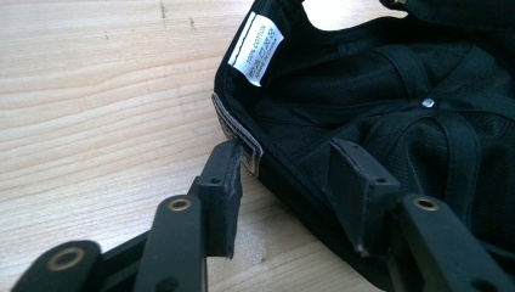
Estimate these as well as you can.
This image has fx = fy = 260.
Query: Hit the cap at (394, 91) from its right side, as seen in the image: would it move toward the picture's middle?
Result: Yes
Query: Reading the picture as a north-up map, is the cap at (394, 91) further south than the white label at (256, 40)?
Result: Yes
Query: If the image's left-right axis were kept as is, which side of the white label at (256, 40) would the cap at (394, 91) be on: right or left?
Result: Right
